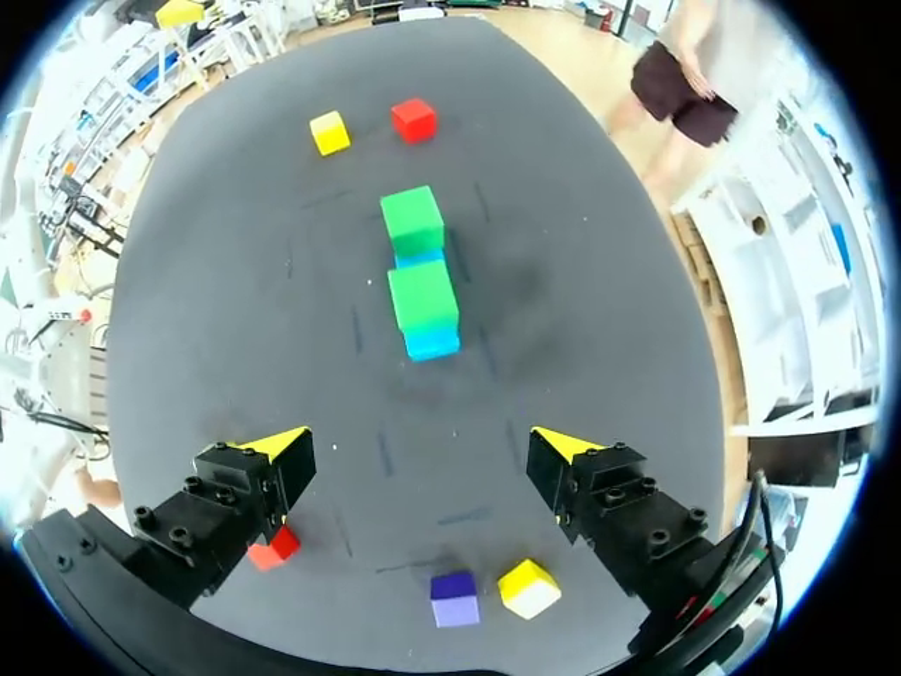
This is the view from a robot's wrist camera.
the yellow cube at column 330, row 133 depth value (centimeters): 23
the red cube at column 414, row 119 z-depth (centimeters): 22
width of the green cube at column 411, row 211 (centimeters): 3
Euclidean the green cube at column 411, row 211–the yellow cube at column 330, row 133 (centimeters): 16
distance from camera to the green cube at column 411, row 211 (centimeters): 16
